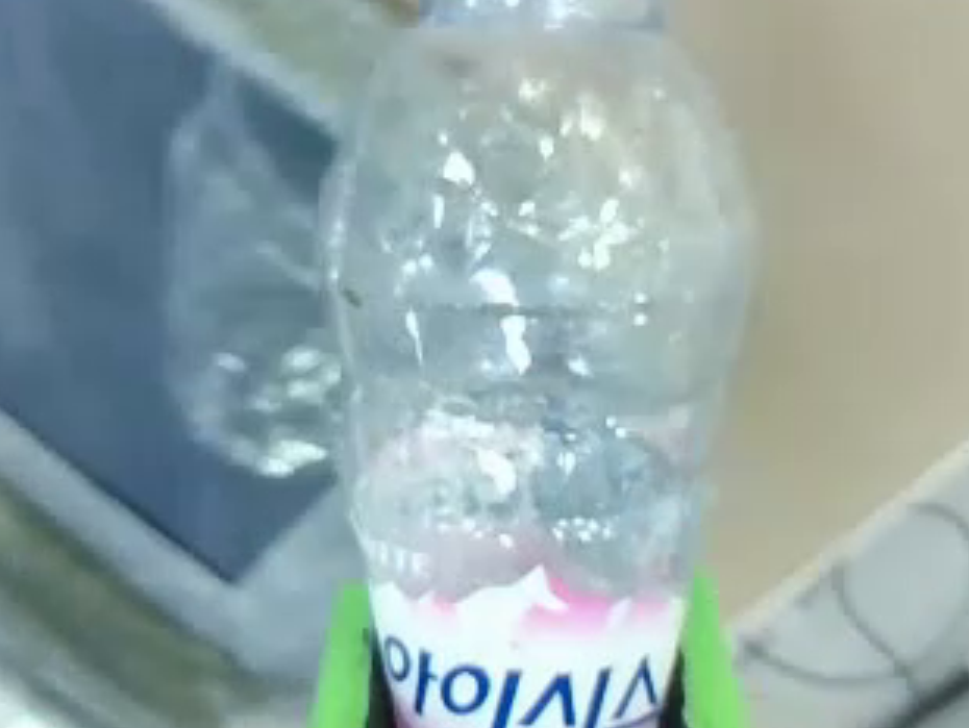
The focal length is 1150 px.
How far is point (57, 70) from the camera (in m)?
0.318
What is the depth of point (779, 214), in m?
0.322
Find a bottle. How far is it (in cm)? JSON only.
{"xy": [536, 201], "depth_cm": 10.2}
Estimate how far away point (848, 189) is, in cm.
31.7
